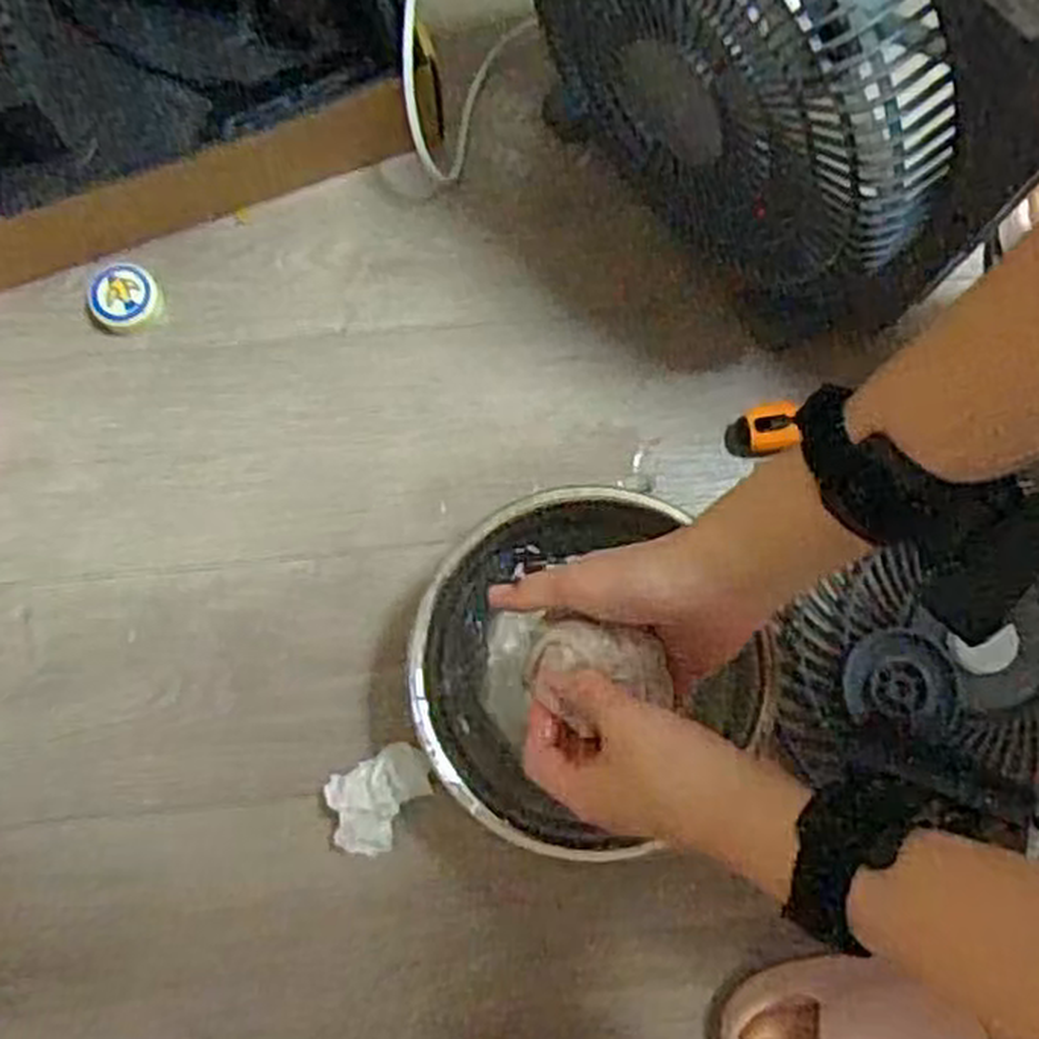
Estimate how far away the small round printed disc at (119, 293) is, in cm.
65.7
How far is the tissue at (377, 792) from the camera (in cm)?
59.2
